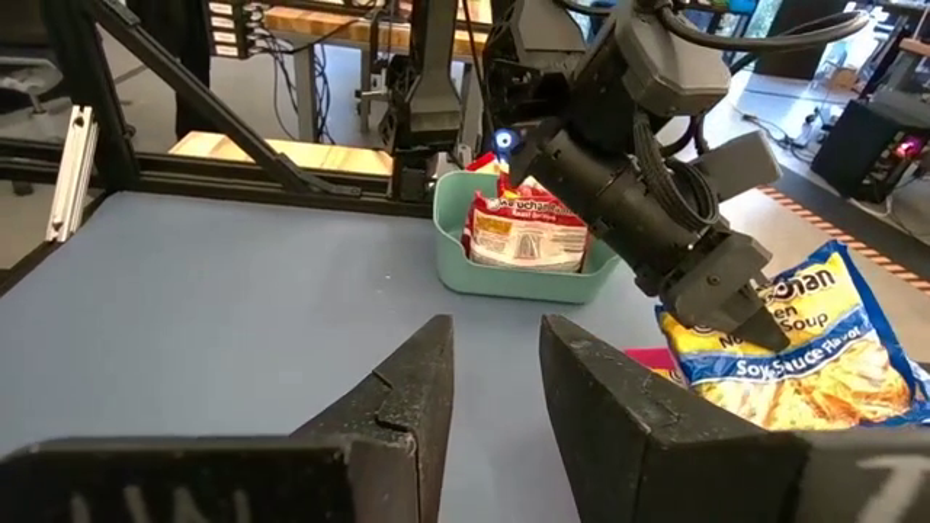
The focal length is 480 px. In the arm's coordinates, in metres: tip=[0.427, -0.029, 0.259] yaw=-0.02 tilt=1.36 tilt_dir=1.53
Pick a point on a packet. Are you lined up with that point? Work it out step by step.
Packet: pixel (837, 384)
Where the gripper would land if lowered straight down: below the image
Gap right in the image: about 0.242 m
Gap up in the image: about 0.127 m
Image right, in the arm's axes = (cos(yaw), sin(yaw)) = (cos(-0.02), sin(-0.02)) = (1.000, -0.020)
Image up, in the arm's axes = (-sin(yaw), cos(yaw)) = (0.020, 1.000)
Move = gap right * image right + gap up * image up = 0.242 * (1.000, -0.020) + 0.127 * (0.020, 1.000) = (0.245, 0.122) m
Goal = tip + move = (0.427, -0.029) + (0.245, 0.122) = (0.672, 0.093) m
Distance to move = sqrt(0.245^2 + 0.122^2) = 0.274 m
Lined up (within 0.02 m)? 0.274 >= 0.02, so no
